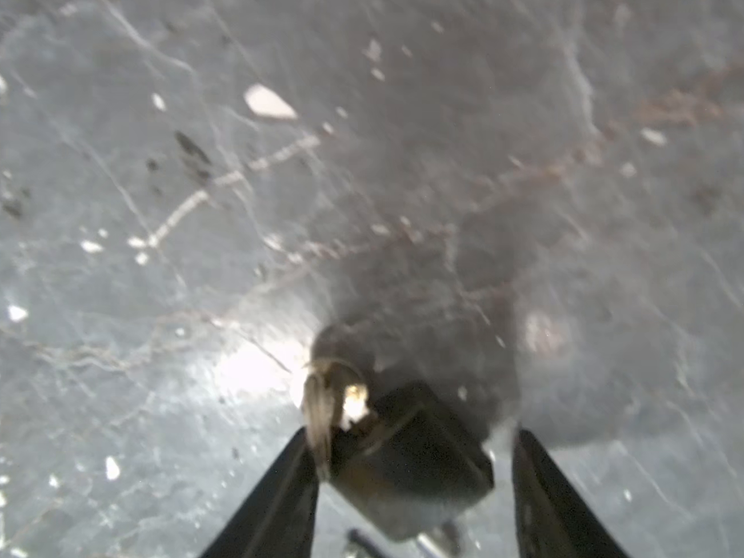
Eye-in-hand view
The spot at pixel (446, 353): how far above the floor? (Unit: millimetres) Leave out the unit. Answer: 0
